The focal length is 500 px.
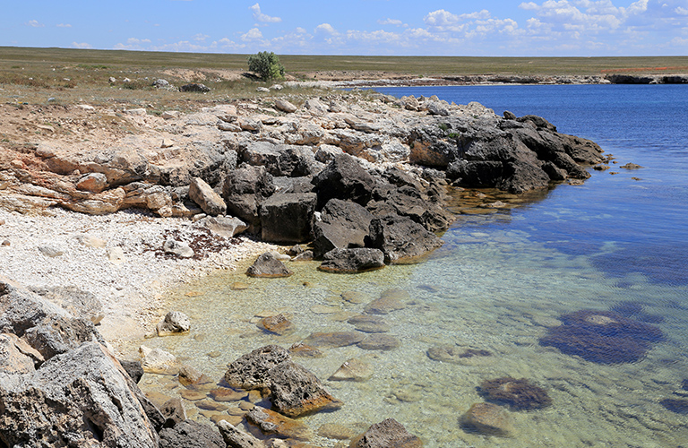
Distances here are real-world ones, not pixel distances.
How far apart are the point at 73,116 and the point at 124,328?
37.2 ft

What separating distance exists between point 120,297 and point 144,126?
990 centimetres

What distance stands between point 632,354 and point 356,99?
29.0 metres

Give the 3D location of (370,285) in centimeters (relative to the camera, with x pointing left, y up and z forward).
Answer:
(-72, -167, 1356)

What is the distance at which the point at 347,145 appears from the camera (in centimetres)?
2409

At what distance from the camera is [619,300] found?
41.0ft

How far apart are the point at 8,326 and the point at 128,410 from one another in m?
1.91

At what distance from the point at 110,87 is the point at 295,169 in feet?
65.1

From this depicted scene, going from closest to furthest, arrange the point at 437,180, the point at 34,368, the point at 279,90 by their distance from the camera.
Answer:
the point at 34,368
the point at 437,180
the point at 279,90

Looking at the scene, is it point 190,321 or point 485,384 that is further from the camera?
point 190,321

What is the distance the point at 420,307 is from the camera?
471 inches

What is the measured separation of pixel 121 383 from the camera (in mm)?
5207

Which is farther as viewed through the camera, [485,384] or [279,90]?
[279,90]

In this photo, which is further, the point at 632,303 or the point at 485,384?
the point at 632,303

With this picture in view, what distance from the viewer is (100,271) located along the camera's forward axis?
489 inches

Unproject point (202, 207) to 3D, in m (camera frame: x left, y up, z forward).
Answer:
(4.86, 0.57, 17.02)

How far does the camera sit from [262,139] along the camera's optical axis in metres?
21.0

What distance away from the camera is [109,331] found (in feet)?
33.9

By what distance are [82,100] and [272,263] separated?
1360 cm

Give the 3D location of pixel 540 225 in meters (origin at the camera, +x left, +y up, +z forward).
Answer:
(-7.86, -0.05, 19.88)

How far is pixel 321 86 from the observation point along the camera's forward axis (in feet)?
136

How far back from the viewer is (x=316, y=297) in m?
12.6

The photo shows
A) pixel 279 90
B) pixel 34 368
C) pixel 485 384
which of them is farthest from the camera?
pixel 279 90
